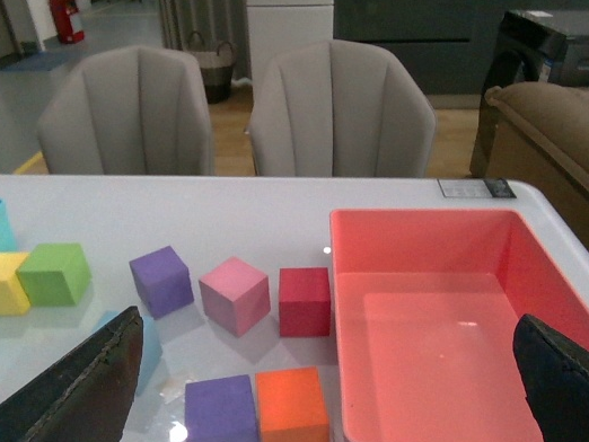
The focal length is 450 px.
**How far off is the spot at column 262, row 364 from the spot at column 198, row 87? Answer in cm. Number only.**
74.7

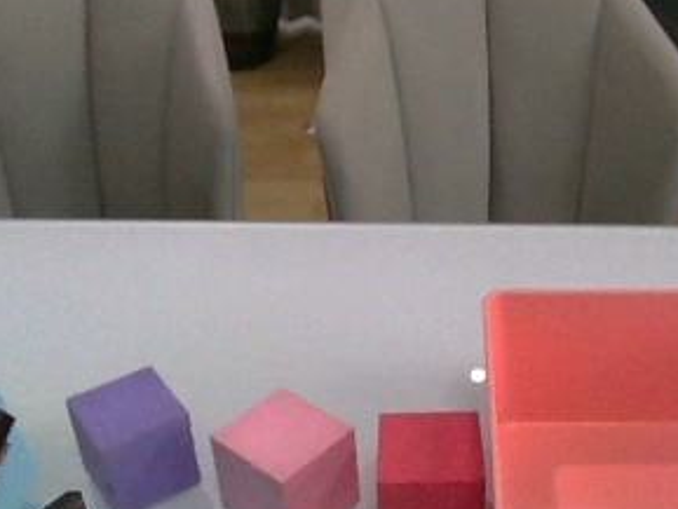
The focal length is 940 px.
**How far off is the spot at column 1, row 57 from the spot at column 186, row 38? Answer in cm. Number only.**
25.1

